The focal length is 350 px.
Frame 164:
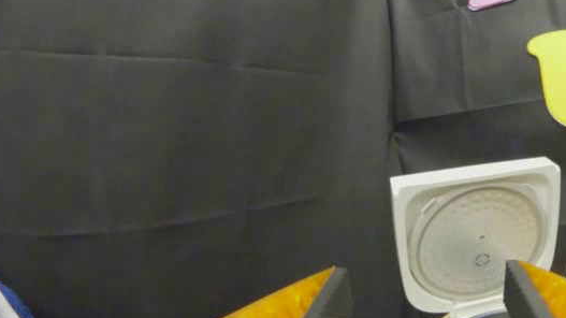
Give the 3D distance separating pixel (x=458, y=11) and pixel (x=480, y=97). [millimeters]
369 millimetres.
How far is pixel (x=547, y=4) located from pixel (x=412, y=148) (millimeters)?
708 millimetres.
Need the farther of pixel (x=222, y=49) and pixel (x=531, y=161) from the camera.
Pixel (x=222, y=49).
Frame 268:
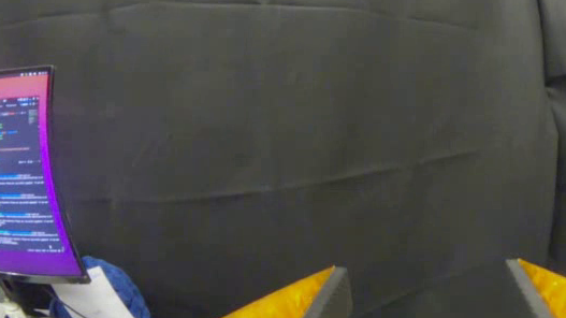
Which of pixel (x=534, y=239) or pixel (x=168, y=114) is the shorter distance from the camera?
Pixel (x=168, y=114).
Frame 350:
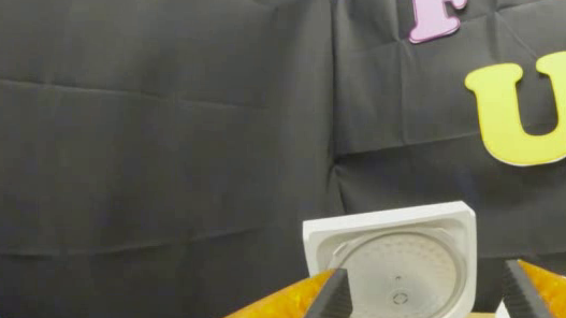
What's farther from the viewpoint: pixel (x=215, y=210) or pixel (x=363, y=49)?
Pixel (x=363, y=49).
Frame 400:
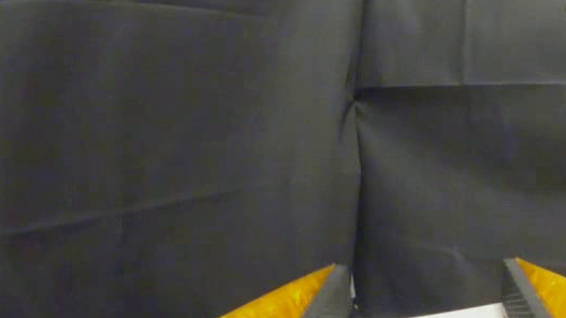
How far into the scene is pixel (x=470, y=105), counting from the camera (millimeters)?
596 millimetres.
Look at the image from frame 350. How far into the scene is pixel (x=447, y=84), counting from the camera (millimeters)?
912 millimetres.
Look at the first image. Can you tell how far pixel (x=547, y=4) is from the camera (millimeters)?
665 millimetres.
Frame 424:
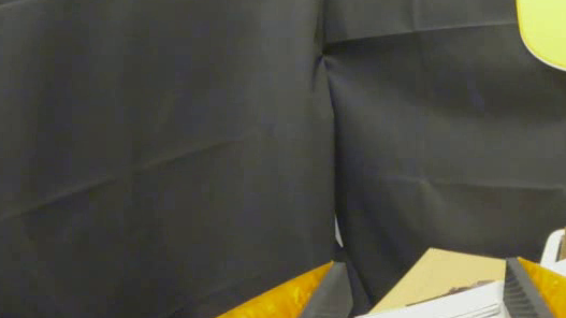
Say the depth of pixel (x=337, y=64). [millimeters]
930 millimetres.
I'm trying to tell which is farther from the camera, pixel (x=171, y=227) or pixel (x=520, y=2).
Pixel (x=171, y=227).
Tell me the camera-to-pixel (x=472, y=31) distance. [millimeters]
596 millimetres.
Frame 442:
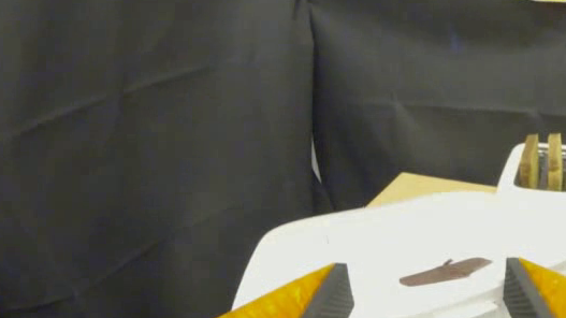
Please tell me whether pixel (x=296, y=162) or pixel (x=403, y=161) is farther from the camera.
Pixel (x=296, y=162).
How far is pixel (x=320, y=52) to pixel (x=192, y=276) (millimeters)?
824 millimetres.
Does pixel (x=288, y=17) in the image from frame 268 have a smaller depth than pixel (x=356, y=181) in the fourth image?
Yes.
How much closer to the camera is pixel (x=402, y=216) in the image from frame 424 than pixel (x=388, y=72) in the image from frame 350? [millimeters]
224 millimetres.
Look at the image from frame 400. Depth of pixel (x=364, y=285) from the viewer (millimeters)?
913 millimetres.
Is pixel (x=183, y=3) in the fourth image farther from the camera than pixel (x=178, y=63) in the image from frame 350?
No.
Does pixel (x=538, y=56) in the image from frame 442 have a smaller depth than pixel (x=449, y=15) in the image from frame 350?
Yes.
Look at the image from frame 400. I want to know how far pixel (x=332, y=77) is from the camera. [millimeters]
810 millimetres.
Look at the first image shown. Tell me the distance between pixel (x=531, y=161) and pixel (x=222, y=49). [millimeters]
768 millimetres.
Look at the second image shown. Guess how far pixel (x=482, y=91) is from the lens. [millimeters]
825 millimetres.
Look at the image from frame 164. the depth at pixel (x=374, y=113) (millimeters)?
1152 millimetres.
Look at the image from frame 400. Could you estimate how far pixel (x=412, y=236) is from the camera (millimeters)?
749 millimetres.
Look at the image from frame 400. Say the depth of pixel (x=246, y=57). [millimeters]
683 millimetres.
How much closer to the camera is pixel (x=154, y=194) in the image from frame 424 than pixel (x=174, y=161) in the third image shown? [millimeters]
159 millimetres.
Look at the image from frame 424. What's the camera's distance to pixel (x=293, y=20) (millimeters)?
876 millimetres.
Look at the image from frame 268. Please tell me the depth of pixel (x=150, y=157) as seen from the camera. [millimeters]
620 millimetres.
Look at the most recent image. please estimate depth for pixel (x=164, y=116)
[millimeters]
790 millimetres.
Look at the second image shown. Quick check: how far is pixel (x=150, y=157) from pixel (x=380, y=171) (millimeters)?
491 millimetres.
